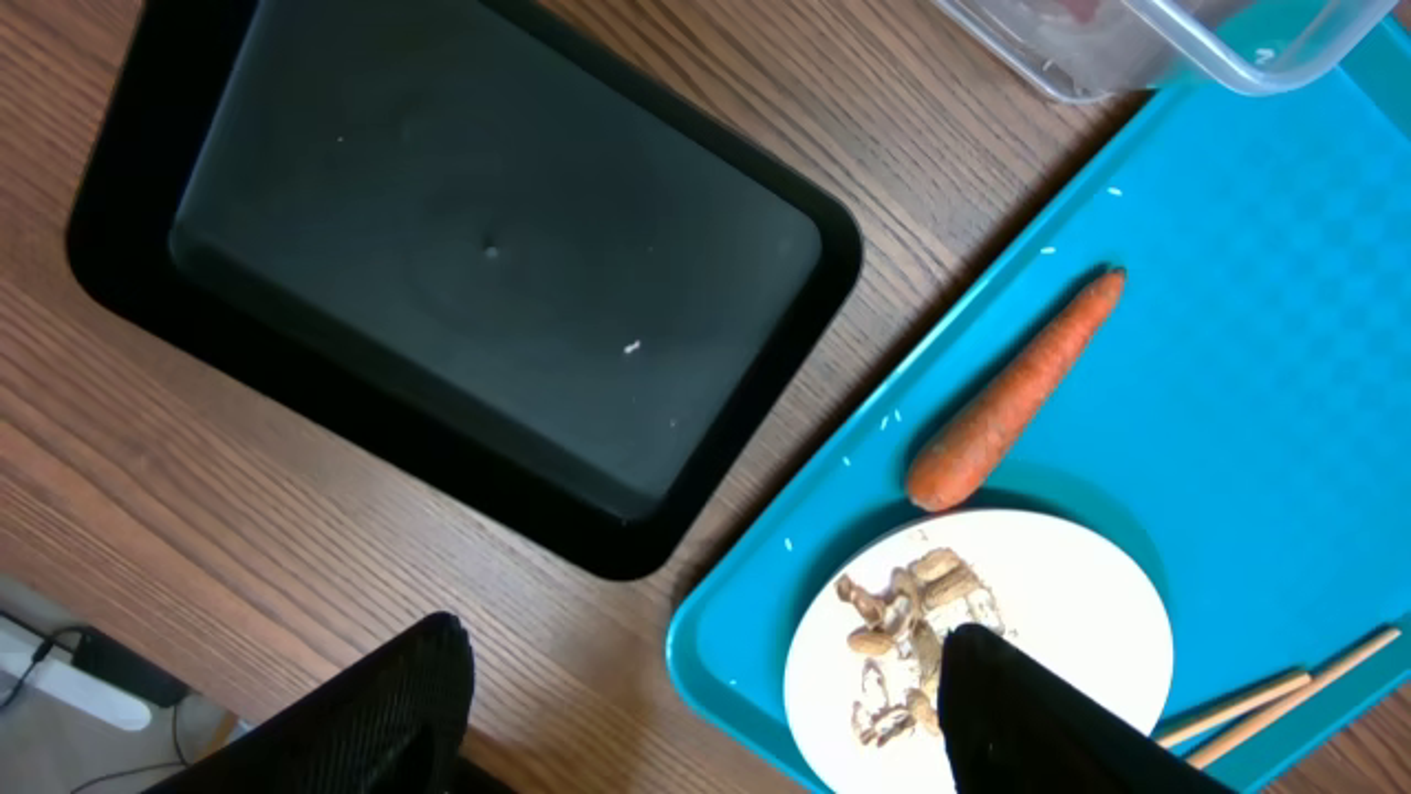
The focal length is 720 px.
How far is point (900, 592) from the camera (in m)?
0.341
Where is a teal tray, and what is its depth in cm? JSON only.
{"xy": [1218, 440], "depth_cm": 33.0}
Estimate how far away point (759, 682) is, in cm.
37.3
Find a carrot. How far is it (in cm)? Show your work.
Pixel: (977, 437)
Endpoints: (915, 503), (1115, 303)
Apparent size = sqrt((1115 - 915)^2 + (503 - 303)^2) = 283 px
Physical size: about 11.8 cm
Distance = focal length * physical size / apparent size = 720 * 11.8 / 283 = 30.0 cm
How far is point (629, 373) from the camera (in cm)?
32.5
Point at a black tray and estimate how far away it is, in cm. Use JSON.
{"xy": [413, 212], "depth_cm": 30.6}
